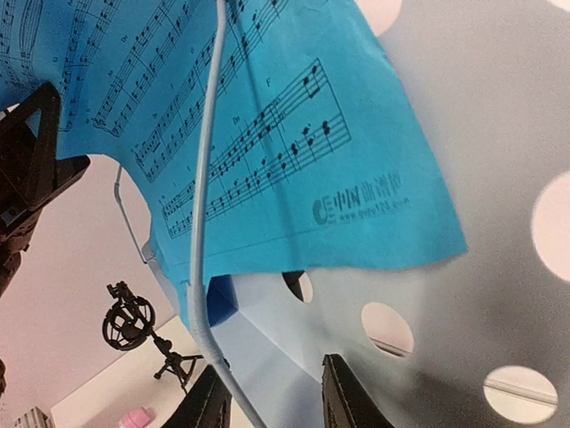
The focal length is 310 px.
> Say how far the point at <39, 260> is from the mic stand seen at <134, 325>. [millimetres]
348 mm
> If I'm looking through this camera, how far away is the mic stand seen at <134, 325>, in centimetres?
42.5 cm
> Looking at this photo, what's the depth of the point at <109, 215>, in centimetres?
66.9 cm
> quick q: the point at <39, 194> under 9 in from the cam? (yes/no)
yes
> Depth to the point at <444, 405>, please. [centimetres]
7.0 cm
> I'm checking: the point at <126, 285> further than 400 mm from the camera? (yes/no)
yes
